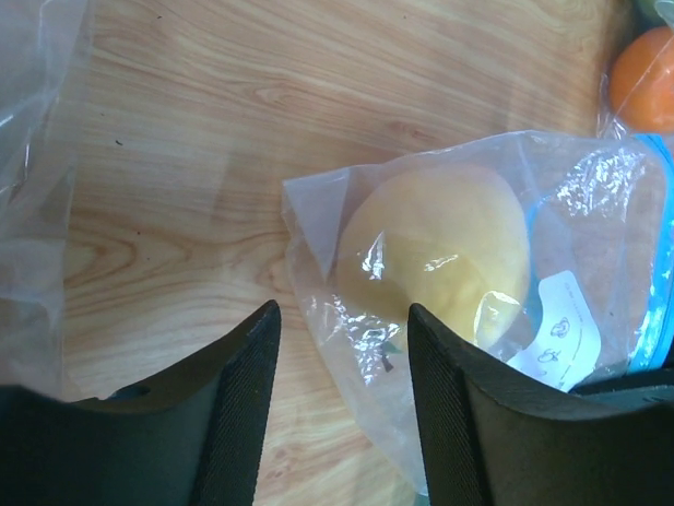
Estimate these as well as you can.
The camera sees the surface at <482, 186> at a depth of 15.1 cm.
Of the surface at <404, 218> and the surface at <412, 124>, the camera is farther from the surface at <412, 124>.
The distance between the lens and the surface at <471, 393> is 7.7 cm.
In camera coordinates, the surface at <55, 42> has a depth of 11.6 cm.
Along the camera's viewing axis, the surface at <157, 157> is 14.0 cm out.
The z-distance from the camera to the surface at <300, 479> is 22.0 cm.
The 3D distance between the surface at <300, 479> and the surface at <157, 157> comes to 17.4 cm.
